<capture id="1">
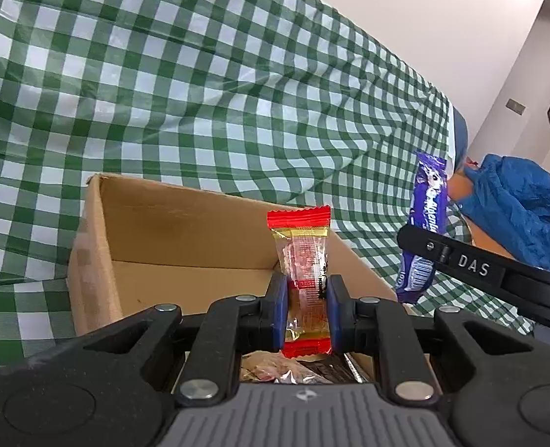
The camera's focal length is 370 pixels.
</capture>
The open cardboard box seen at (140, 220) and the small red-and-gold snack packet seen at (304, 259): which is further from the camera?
The open cardboard box.

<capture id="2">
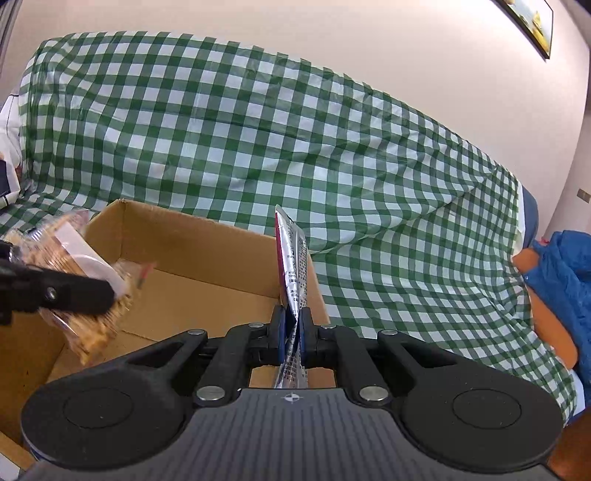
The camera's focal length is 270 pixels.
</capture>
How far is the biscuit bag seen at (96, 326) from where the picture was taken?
0.105 metres.

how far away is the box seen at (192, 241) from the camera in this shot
0.363 metres.

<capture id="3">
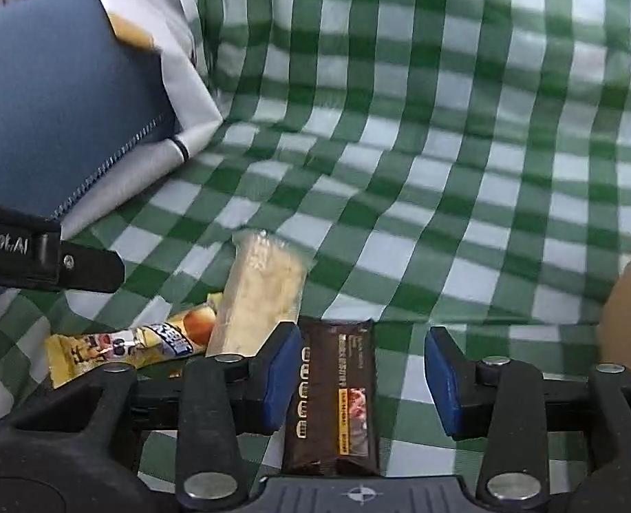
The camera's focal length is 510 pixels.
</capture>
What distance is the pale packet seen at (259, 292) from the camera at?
0.288 metres.

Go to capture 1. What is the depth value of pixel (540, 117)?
2.627 metres.

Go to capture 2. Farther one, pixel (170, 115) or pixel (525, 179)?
Pixel (525, 179).

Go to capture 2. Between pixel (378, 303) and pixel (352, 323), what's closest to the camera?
Pixel (352, 323).

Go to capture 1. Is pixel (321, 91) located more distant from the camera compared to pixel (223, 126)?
Yes.

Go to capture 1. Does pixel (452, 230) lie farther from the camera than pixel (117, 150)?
Yes.

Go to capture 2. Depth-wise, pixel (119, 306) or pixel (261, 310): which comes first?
Pixel (119, 306).

